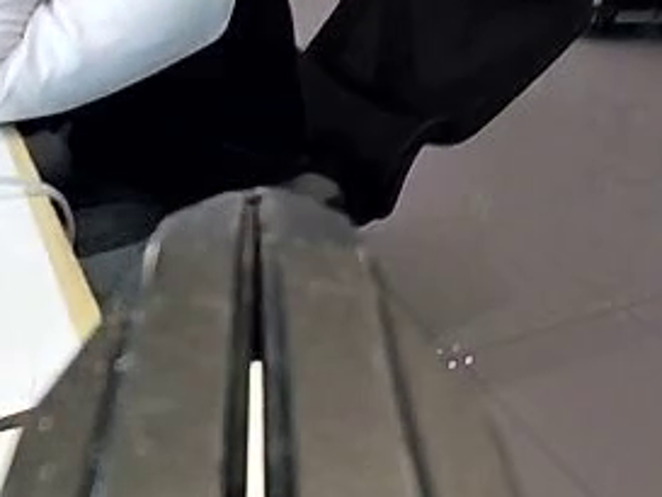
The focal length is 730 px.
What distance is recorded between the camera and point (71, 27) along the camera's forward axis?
0.655m

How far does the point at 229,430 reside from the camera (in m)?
0.061

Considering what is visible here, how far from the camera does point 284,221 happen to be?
8.5 cm

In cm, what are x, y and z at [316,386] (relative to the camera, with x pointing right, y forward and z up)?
(-0.1, 6.4, -1.2)

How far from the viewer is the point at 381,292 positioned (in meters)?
0.075

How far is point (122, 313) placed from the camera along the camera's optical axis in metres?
0.070

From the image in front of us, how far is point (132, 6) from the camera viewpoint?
0.666m

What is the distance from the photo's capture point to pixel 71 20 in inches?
25.80

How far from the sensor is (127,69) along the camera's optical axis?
69.1 centimetres

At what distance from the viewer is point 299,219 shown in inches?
3.38

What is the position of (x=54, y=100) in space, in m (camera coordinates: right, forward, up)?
(-0.265, 0.672, 0.142)
